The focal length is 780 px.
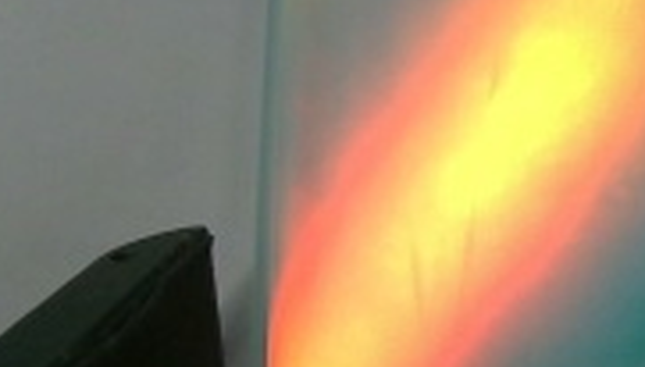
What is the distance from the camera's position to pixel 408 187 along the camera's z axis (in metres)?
0.096

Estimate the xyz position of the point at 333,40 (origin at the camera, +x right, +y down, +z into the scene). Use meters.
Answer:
(0.002, -0.021, 0.119)

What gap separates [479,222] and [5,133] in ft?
0.239

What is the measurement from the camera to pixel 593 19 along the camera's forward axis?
102 millimetres

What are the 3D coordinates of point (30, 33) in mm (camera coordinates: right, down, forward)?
(-43, -23, 130)

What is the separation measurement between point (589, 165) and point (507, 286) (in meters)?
0.019

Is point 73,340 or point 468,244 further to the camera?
point 468,244

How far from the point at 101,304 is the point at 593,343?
0.173ft

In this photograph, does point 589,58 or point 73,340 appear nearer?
point 73,340

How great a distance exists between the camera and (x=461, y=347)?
0.292ft

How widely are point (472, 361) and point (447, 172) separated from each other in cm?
2.3

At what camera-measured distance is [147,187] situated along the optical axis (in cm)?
11.7

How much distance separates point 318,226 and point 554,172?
0.030 meters

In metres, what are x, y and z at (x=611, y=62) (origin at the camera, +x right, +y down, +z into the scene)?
(0.037, -0.016, 0.096)

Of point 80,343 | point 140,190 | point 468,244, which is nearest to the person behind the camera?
point 80,343

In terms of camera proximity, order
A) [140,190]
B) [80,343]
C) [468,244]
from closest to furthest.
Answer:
[80,343], [468,244], [140,190]

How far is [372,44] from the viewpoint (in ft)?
0.385

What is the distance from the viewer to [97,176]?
11.9 cm

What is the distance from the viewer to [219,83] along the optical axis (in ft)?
0.395

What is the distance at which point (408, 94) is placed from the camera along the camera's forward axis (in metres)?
0.113

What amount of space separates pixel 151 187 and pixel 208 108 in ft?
0.046

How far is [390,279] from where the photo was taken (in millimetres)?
93

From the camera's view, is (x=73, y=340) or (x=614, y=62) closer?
(x=73, y=340)
